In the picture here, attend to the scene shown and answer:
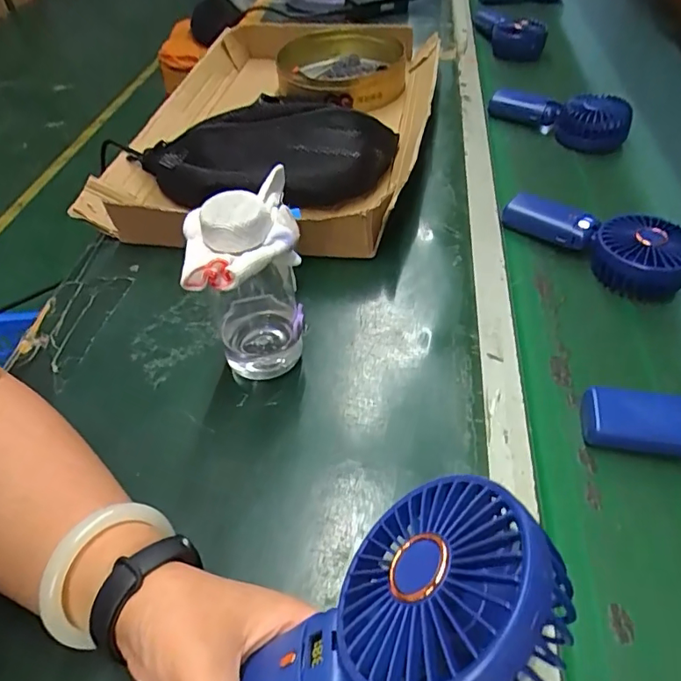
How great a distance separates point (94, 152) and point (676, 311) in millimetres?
2014

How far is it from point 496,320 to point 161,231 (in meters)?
0.330

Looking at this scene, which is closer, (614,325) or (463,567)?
(463,567)

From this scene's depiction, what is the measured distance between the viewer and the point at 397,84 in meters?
0.703

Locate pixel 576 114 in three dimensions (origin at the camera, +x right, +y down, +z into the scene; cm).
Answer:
(30.5, -29.3, 66.8)

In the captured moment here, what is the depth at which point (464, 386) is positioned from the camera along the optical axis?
402 mm

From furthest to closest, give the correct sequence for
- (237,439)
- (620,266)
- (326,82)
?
(326,82) > (620,266) > (237,439)

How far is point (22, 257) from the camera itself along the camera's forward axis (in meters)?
1.606

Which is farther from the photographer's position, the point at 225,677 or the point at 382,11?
the point at 382,11

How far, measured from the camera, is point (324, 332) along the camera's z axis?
1.504 ft

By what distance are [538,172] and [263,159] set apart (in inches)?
16.95

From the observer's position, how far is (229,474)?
1.221 ft

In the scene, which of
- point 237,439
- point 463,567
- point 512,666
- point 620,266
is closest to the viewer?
point 512,666

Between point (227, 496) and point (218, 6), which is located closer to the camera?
point (227, 496)

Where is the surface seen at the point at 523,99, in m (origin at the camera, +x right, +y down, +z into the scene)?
(0.240, -0.316, 0.676)

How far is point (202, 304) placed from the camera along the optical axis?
1.571 ft

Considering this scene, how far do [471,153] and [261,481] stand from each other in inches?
20.32

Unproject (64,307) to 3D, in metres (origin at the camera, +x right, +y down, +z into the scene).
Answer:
(-0.258, -0.031, 0.482)

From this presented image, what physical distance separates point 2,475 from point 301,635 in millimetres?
196

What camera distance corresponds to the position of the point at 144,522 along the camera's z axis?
296 mm

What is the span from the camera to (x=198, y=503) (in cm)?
35.6

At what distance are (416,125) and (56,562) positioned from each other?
2.062 ft

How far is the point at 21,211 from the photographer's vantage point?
5.342 ft
